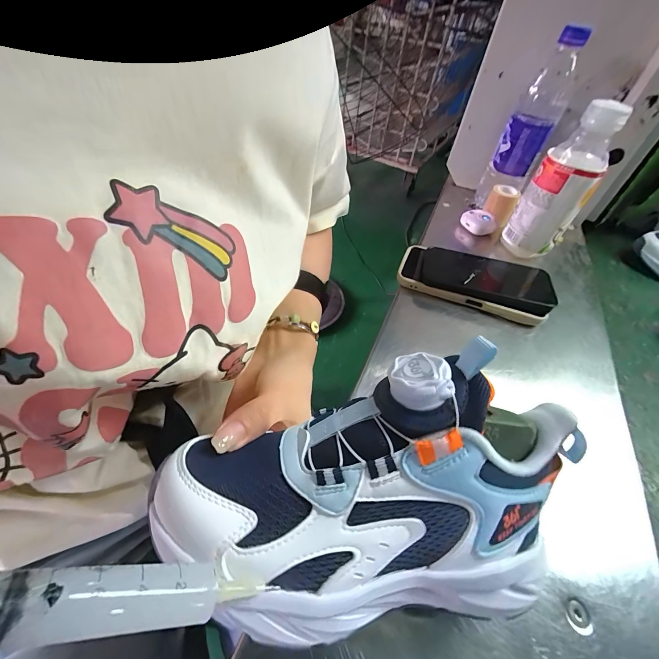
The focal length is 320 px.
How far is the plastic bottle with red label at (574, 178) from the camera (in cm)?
39.6
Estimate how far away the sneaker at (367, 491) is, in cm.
14.4
